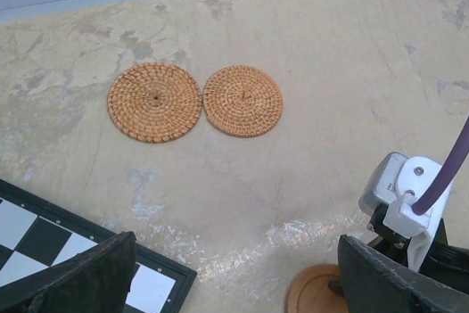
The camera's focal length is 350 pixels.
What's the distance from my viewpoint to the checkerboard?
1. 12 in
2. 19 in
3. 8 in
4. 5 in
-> 1. 12 in
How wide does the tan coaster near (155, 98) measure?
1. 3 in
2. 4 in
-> 2. 4 in
